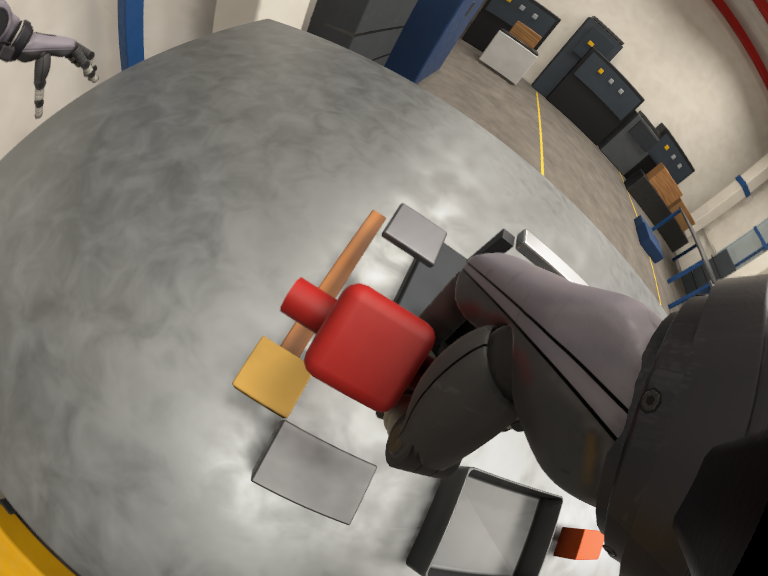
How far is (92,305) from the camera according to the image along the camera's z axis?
22.0cm

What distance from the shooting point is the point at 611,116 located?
178.74 inches

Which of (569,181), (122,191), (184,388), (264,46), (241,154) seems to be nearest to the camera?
(184,388)

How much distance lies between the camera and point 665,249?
4686 millimetres

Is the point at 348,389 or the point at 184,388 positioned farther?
the point at 184,388

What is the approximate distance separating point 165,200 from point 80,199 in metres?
0.138

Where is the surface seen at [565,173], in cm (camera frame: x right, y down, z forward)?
(226.8, -143.1, 317.5)

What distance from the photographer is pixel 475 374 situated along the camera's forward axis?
7.2 centimetres

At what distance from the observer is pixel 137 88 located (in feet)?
1.143

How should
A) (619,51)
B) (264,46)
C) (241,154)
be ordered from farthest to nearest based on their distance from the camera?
1. (619,51)
2. (264,46)
3. (241,154)

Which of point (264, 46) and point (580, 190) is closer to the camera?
point (264, 46)

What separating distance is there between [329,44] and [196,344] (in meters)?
0.810

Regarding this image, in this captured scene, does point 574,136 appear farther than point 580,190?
Yes

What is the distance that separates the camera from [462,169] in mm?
560

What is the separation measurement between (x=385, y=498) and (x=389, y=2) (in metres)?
2.392

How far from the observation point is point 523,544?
0.278 metres

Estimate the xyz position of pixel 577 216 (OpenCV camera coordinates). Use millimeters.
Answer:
(538, -199, 718)

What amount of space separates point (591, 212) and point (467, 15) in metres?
2.615

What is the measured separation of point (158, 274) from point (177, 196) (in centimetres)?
11.0

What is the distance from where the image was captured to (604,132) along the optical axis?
4.890 m

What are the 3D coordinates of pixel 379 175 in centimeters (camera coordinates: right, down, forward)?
(-0.7, -17.6, 45.7)

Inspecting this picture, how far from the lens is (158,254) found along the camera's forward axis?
0.275 meters

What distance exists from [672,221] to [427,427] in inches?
316.24
